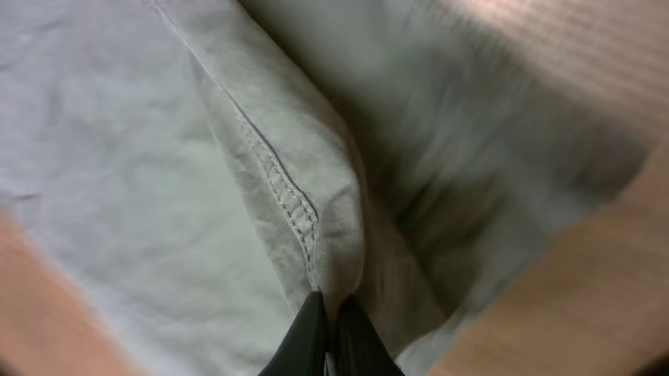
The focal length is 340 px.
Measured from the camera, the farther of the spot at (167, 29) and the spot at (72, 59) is the spot at (72, 59).
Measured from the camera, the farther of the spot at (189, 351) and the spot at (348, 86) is the spot at (189, 351).
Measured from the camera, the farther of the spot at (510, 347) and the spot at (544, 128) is the spot at (510, 347).
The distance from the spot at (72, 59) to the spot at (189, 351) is 22cm.
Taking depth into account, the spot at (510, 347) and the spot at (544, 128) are 11cm apart.
